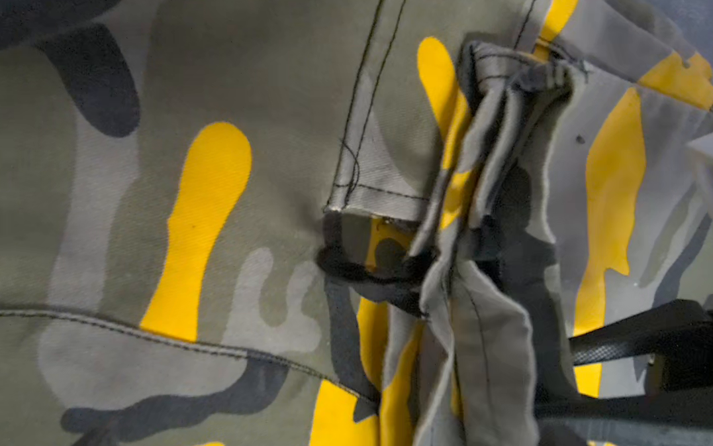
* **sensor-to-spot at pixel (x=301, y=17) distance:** 5.0 inches.
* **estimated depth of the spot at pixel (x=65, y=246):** 4.7 inches.
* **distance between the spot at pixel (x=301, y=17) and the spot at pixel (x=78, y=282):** 3.8 inches.
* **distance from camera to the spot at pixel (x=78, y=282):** 4.8 inches.
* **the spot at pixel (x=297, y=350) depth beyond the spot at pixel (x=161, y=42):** 1.3 inches.
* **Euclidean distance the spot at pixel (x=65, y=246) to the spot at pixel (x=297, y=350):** 3.0 inches.
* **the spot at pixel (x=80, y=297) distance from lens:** 4.8 inches.
